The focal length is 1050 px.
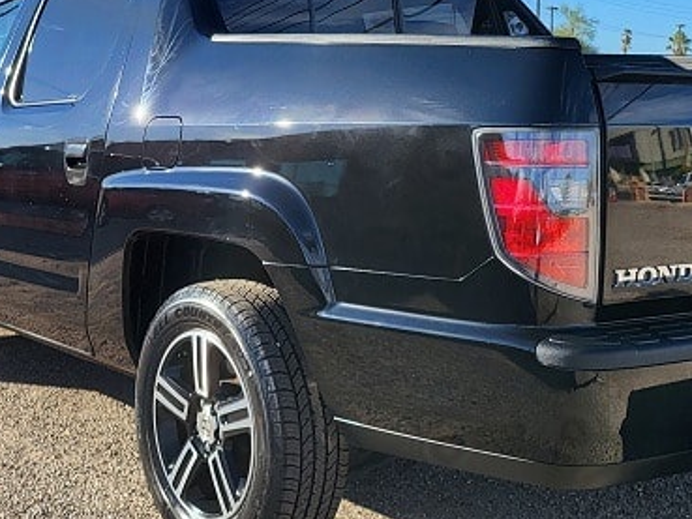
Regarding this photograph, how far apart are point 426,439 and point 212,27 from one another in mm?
1481

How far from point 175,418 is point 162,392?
0.30 feet

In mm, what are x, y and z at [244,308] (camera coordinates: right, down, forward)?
(-285, 135, 2939)

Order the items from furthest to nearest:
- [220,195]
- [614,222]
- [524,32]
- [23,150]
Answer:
[524,32], [23,150], [220,195], [614,222]

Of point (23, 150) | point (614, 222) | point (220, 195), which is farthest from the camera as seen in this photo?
point (23, 150)

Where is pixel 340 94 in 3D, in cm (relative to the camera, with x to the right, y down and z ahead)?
(-2, -43, 271)

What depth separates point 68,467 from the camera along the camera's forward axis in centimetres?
391

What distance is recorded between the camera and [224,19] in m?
3.37

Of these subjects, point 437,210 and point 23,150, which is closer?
point 437,210

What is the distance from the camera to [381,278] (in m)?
2.65

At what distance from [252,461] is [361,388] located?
40 cm

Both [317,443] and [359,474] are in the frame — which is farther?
[359,474]

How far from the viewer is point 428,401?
2.61 meters

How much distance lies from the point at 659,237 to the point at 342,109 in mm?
821

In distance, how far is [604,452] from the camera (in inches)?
96.0

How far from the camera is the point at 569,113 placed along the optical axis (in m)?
2.41

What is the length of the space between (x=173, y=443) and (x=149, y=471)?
147 millimetres

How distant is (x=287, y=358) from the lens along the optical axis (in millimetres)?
2880

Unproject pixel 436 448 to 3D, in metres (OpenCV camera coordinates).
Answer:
(0.22, 0.46, 2.65)

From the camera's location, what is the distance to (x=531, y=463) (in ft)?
8.21

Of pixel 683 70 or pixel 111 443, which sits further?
pixel 111 443

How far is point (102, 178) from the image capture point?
346 centimetres

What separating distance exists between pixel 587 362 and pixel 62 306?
211cm
